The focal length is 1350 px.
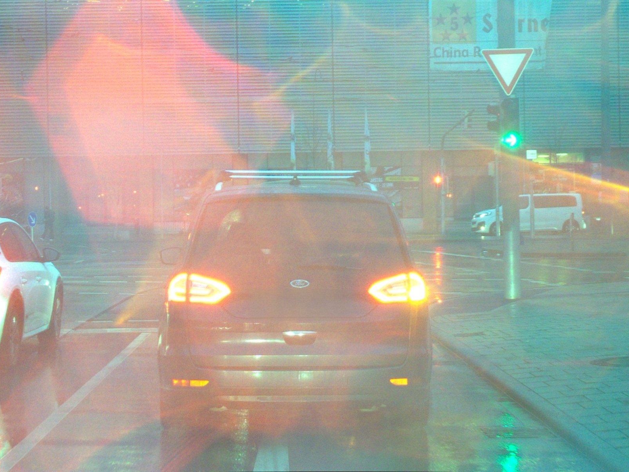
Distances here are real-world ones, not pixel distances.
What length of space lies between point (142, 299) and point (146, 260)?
29cm

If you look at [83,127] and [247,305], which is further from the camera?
[83,127]

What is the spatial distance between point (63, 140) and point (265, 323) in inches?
2747

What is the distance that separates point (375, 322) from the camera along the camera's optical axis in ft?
27.2

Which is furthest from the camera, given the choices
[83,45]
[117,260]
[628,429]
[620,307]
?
[83,45]

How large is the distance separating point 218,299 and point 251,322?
0.84 feet

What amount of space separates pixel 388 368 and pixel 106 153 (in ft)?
227

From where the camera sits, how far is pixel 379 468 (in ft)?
27.0

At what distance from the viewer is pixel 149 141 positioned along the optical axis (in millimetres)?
75913

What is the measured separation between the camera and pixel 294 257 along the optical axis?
8.26 meters

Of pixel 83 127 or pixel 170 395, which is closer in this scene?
pixel 170 395

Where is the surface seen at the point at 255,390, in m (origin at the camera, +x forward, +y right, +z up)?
(8.29, -0.36, -0.94)

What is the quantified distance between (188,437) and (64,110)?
69.7m

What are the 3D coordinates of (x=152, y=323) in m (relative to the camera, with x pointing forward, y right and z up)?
(8.30, -1.00, -0.53)

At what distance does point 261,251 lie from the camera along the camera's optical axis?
27.2 ft

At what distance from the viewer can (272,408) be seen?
26.8 ft

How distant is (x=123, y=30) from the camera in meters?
75.9

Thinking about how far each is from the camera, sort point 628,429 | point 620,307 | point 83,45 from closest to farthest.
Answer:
point 628,429
point 620,307
point 83,45

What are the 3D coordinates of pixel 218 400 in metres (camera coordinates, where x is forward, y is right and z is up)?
(8.26, -0.59, -1.00)

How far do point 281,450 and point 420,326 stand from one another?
1.16 meters

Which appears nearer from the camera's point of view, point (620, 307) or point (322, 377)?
point (322, 377)

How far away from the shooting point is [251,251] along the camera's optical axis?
27.2 ft

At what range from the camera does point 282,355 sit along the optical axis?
322 inches
